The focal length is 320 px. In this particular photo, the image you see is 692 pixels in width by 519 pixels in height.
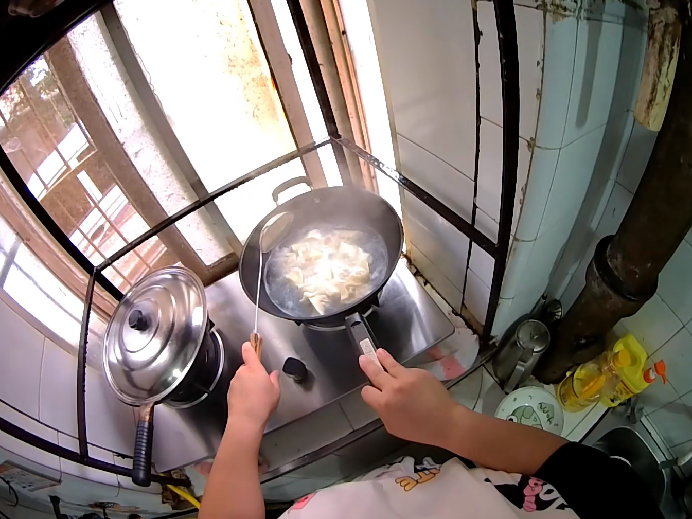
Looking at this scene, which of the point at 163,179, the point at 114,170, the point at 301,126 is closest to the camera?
the point at 114,170

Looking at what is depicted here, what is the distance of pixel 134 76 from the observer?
1.427 ft

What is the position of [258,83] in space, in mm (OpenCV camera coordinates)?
(-204, -407, 637)

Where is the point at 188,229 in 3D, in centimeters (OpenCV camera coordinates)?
(-41.6, -8.0, 76.7)

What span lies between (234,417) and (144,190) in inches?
21.97

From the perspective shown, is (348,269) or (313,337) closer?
(348,269)

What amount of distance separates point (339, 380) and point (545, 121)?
0.639 metres

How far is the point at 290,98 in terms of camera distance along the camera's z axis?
68.8cm

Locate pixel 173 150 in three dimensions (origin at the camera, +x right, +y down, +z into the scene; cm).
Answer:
(-38.5, -24.4, 60.5)

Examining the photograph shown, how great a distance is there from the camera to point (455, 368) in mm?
605

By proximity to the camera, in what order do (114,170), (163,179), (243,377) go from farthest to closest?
(163,179)
(114,170)
(243,377)

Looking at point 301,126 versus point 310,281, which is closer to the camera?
point 310,281

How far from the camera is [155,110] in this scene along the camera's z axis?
20.26 inches

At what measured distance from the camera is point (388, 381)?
355 mm

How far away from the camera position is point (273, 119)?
0.712 meters

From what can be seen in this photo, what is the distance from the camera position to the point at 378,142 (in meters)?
0.839

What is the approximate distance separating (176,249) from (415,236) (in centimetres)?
64.4

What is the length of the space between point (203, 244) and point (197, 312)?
12.17 inches

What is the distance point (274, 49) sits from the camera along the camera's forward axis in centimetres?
58.4

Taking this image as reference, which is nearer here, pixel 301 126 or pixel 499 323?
pixel 499 323

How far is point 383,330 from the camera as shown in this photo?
2.130 ft

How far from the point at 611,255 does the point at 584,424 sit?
20.71 inches

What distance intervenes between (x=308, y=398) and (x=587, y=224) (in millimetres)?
756
